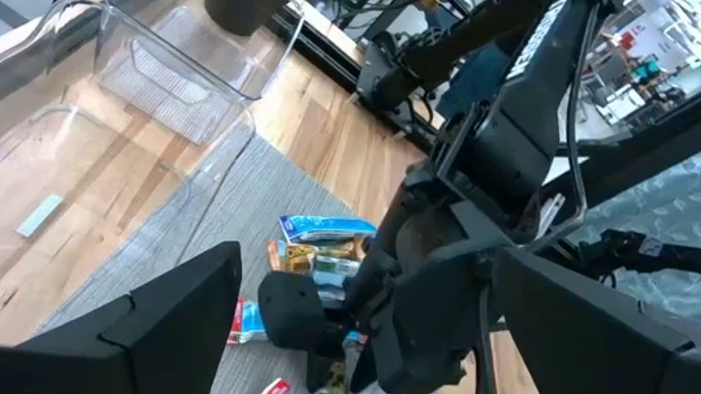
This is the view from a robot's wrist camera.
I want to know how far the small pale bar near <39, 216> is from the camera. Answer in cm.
31.3
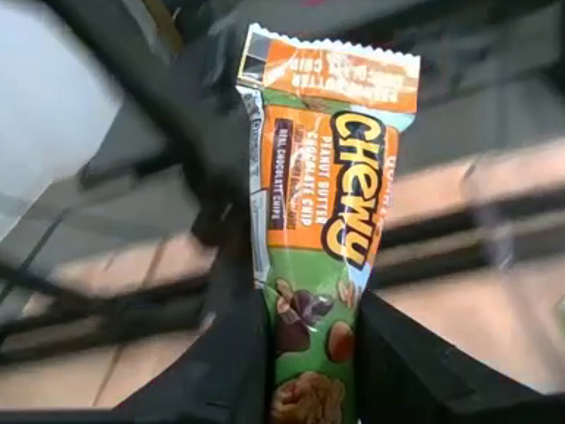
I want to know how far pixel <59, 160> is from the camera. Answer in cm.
336.1
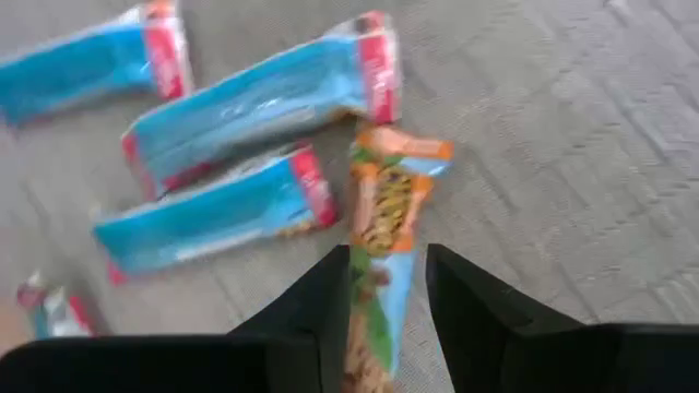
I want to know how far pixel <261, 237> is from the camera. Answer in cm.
16.4
